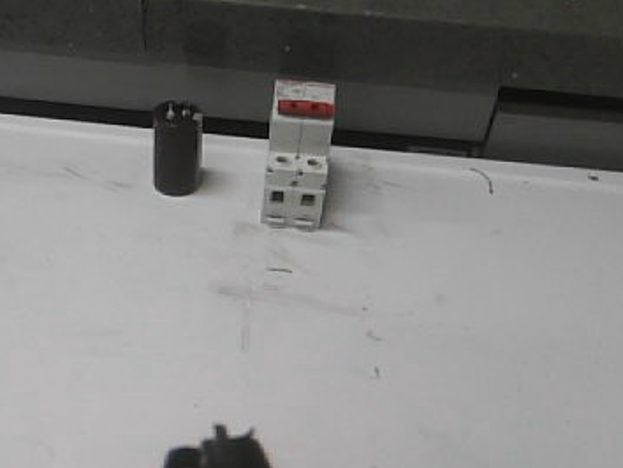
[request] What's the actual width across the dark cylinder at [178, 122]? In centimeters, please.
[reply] approximately 2.7 centimeters
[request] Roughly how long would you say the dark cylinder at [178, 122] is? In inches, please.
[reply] approximately 2.2 inches
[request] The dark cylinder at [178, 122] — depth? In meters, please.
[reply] approximately 0.507 meters
